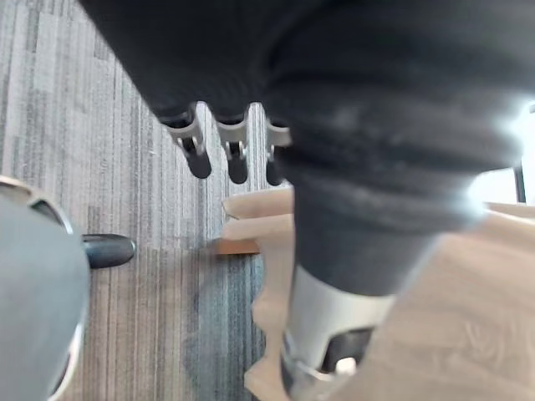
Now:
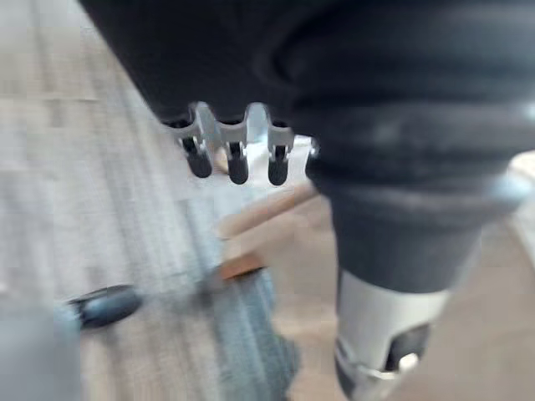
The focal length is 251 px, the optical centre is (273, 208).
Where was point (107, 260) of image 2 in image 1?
[112, 204]
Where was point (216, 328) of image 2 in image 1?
[196, 297]
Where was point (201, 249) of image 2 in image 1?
[202, 219]
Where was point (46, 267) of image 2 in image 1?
[53, 194]
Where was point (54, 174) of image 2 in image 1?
[84, 105]
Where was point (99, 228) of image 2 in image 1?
[112, 171]
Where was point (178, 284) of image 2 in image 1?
[173, 247]
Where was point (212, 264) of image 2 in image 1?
[210, 237]
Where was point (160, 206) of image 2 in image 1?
[176, 167]
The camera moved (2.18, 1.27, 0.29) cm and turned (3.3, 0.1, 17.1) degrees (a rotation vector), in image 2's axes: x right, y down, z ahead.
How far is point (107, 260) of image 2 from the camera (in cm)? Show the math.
Match in image 1: (112, 204)
Lens distortion: small
Without the rotation = (112, 204) rotated by (-3.3, -0.1, -17.1) degrees = (119, 266)
Disparity in x = 119 - 107 = 12 px
Pixels from centre = 119 - 273 = -154 px
Depth = (focal length × move right - pixels from centre × move ahead) / disparity = (251 × 2.18 - (-154) × 0.29) / 12 = (547.18 - (-44.66)) / 12 = 591.84 / 12 = 49.3 cm
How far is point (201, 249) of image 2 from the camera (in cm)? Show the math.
Match in image 1: (202, 219)
Lens distortion: small
Without the rotation = (202, 219) rotated by (-3.3, -0.1, -17.1) degrees = (210, 254)
Disparity in x = 210 - 201 = 9 px, too small to triangulate
Depth ≈ 58.6 cm
